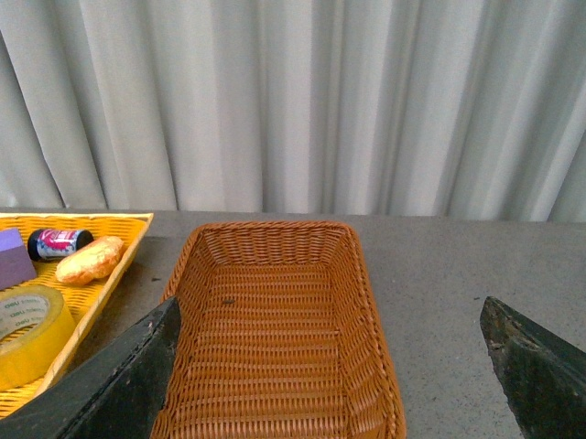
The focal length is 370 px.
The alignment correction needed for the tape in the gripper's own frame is 28.0 cm to the left and 23.3 cm down.
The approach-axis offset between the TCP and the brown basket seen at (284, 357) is 20.3 cm.
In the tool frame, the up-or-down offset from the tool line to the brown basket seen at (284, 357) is 26.5 cm down.
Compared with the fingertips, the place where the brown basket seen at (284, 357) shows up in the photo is lower.
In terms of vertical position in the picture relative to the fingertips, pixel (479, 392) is further down.
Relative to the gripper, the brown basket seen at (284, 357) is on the left.
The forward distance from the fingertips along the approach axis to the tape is 17.5 cm.
